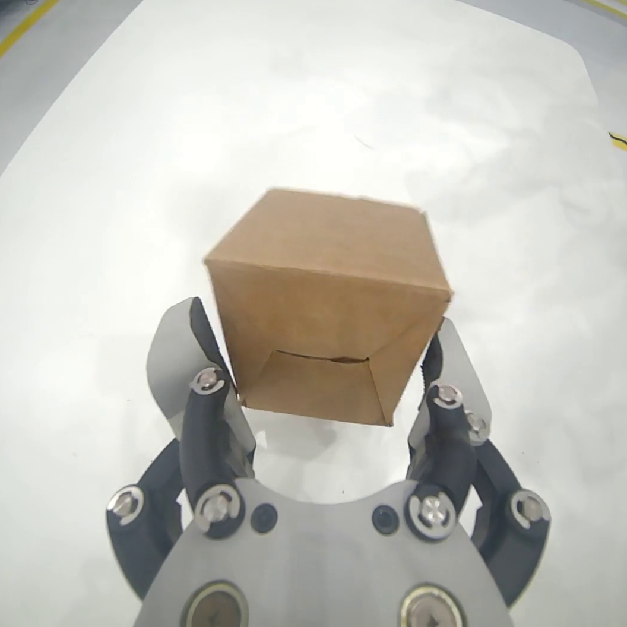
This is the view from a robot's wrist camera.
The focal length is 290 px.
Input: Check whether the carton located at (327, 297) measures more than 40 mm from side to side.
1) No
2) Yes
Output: 2) Yes
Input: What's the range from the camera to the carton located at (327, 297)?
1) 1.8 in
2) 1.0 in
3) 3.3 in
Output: 3) 3.3 in
